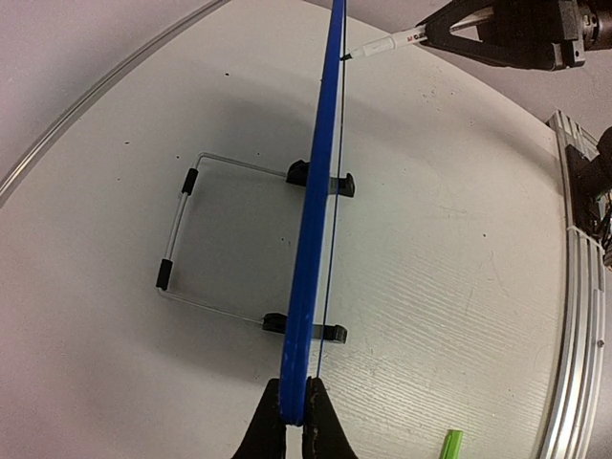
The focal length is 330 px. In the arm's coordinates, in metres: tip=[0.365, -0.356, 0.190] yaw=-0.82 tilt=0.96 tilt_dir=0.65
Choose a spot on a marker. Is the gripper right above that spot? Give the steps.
Marker: pixel (415, 35)
Going straight down, the gripper lands at: (298, 388)
Offset right in the picture: about 0.072 m
Offset up in the picture: about 0.189 m
Picture right, in the arm's axes = (cos(yaw), sin(yaw)) = (cos(-0.82), sin(-0.82)) = (0.682, -0.731)
Picture up, in the arm's axes = (-sin(yaw), cos(yaw)) = (0.731, 0.682)
Move = offset right * picture right + offset up * picture up = 0.072 * (0.682, -0.731) + 0.189 * (0.731, 0.682) = (0.187, 0.076) m
Target = tip + move = (0.365, -0.356) + (0.187, 0.076) = (0.552, -0.280) m
Length of the move = sqrt(0.187^2 + 0.076^2) = 0.202 m
Lined up (within 0.02 m)? 0.202 >= 0.02, so no
